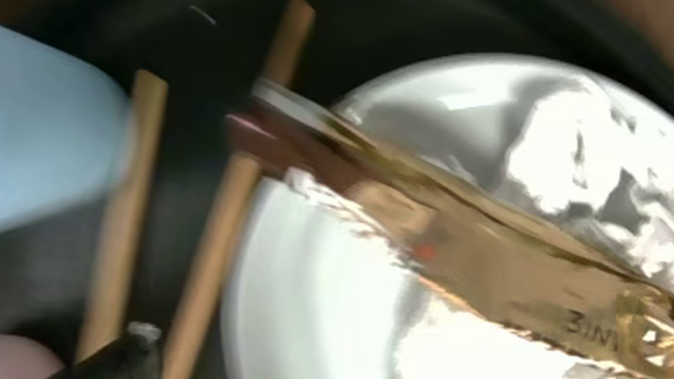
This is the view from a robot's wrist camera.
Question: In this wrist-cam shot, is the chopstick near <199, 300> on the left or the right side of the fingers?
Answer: To bring the tool in line with the chopstick near <199, 300>, nudge it left.

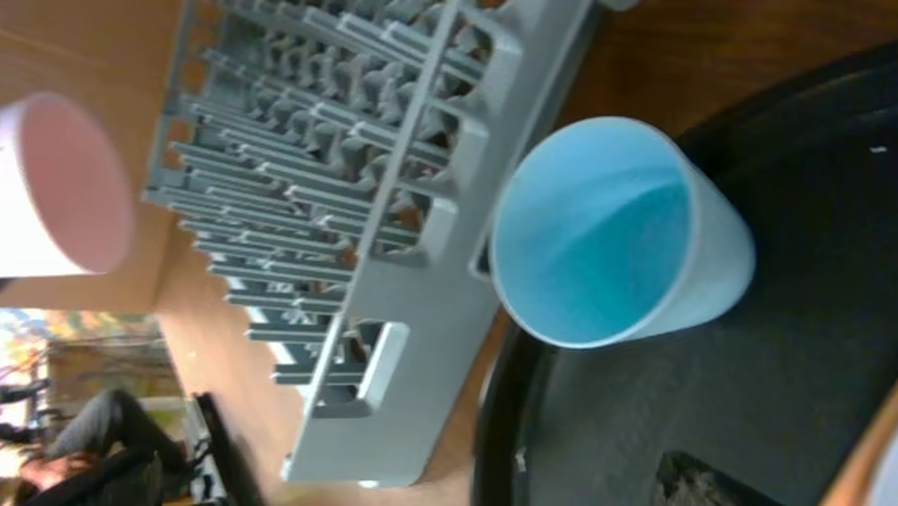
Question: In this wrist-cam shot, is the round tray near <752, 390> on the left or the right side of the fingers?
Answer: To bring the tool in line with the round tray, nudge it right.

